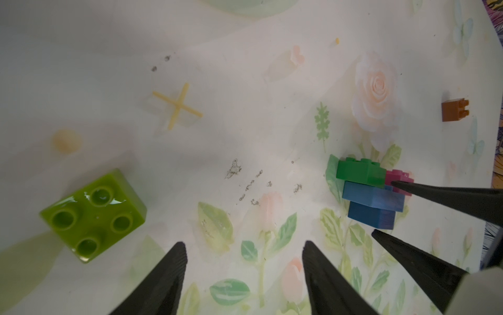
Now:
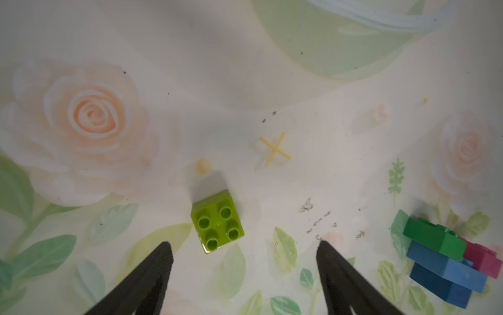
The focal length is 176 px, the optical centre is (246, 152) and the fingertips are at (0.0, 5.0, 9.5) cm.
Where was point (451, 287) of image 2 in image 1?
[379, 213]
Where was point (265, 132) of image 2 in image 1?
[160, 84]
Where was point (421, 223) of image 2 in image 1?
[349, 162]
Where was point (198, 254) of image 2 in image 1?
[78, 266]
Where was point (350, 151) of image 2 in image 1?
[272, 100]
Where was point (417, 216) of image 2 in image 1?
[346, 157]
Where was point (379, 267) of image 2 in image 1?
[321, 216]
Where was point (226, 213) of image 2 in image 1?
[101, 197]
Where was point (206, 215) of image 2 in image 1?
[64, 207]
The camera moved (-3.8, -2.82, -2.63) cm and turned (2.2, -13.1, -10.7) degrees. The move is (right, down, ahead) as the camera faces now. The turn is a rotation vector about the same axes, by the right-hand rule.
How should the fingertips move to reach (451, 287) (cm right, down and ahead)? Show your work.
Same point in image 1: (379, 213)
Lens distortion: small, but non-square pixels can throw off triangulation
Estimated depth ≈ 17.6 cm
Right of the camera ≈ 20.5 cm
Down from the camera ≈ 12.6 cm
Offset = (right, down, depth) − fingertips = (20.5, 12.6, 17.6) − (0.0, 5.0, 9.5) = (20.5, 7.6, 8.1) cm
If I closed now, would that point be between the fingertips? no
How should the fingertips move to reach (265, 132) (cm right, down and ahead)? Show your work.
Same point in image 1: (160, 84)
Lens distortion: small
With the camera's turn undone = (160, 84) rotated by (-2.2, 13.1, 10.7) degrees = (218, 86)
Disparity in x = 218 − 265 = -47 px
Pixels from centre = 218 − 246 = -28 px
Depth = (focal length × move right − pixels from centre × move ahead) / disparity = (176 × (-3.8) − (-28) × (-2.63)) / (-47) = (-668.8 − 73.64) / (-47) = -742.44 / (-47) = 15.8 cm
Right of the camera = (x − centre x) × depth / focal length = (265 − 246) × 15.8 / 176 = 1.7 cm
Down from the camera = (y − centre y) × depth / focal length = (132 − 152) × 15.8 / 176 = -1.8 cm
Offset = (right, down, depth) − fingertips = (1.7, -1.8, 15.8) − (0.0, 5.0, 9.5) = (1.7, -6.8, 6.3) cm
If I closed now, would that point be between the fingertips? no
